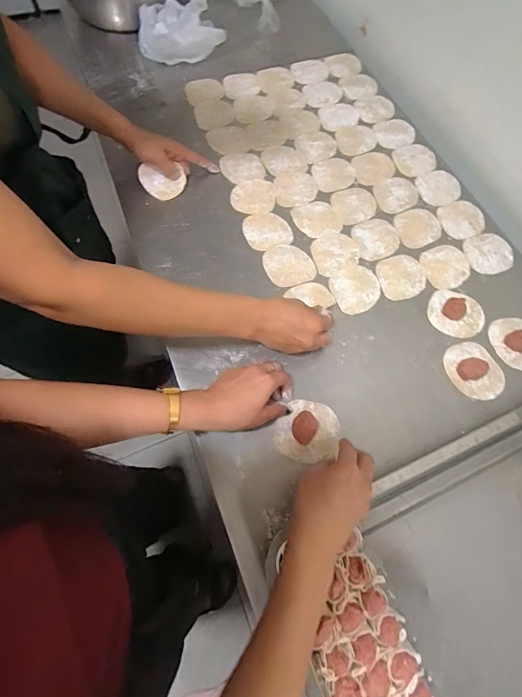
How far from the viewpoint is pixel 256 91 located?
0.737 m

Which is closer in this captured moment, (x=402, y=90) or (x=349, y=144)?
(x=349, y=144)

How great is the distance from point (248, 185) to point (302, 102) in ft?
0.815

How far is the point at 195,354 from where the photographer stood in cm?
56.5

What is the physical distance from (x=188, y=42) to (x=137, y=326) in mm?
656

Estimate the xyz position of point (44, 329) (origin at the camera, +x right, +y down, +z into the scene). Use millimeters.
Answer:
(-323, -31, 598)

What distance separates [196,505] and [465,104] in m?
1.229

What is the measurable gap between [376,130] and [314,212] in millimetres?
246

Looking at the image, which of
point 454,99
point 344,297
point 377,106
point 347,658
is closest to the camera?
point 347,658

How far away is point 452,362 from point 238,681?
44.2 cm

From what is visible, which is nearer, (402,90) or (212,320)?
(212,320)

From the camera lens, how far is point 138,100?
2.316 ft

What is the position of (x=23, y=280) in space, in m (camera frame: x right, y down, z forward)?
(-0.207, -0.061, 0.344)

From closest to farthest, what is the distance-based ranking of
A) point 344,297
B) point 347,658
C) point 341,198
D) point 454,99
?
point 347,658 < point 344,297 < point 341,198 < point 454,99

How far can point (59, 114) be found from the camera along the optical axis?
1.921 ft

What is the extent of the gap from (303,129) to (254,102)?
121 mm

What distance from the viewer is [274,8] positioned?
2.597 feet

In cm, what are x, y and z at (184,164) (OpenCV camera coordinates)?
(-13.0, -31.7, 64.3)

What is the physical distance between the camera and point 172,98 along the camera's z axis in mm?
725

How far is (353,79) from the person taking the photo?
76.8 centimetres

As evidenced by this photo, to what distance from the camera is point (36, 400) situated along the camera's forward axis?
1.152 ft

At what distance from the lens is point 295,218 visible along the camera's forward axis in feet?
2.122
